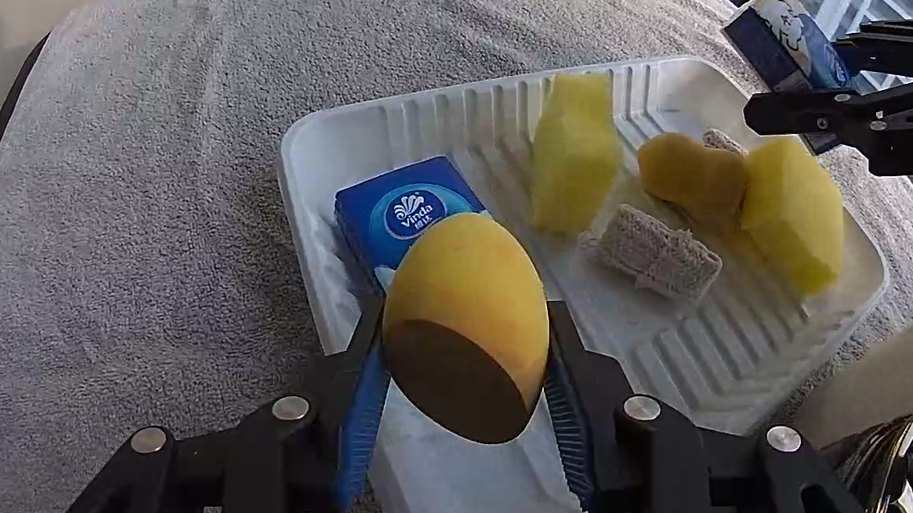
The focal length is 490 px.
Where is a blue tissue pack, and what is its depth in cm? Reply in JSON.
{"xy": [381, 214], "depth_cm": 18.0}
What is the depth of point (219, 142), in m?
0.231
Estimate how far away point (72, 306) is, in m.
0.160
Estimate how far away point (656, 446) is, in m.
0.065
